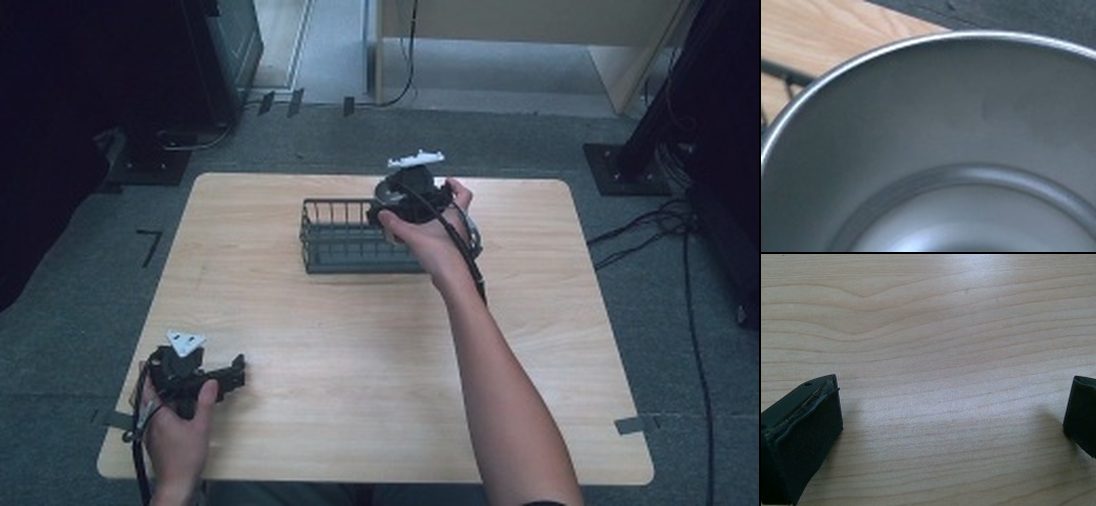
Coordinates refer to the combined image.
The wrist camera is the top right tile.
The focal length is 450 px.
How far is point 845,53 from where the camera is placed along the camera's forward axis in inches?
14.38

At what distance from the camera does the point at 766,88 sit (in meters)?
0.344

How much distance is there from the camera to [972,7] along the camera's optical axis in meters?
1.353

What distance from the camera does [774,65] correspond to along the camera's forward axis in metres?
0.217

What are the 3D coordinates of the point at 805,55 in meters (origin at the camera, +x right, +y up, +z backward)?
(-0.096, 0.055, -0.364)

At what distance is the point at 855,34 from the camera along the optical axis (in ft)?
1.239

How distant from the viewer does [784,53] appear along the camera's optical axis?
365 millimetres

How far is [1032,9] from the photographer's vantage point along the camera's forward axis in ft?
4.428

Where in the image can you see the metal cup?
(1011, 244)

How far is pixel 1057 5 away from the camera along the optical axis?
4.468 feet
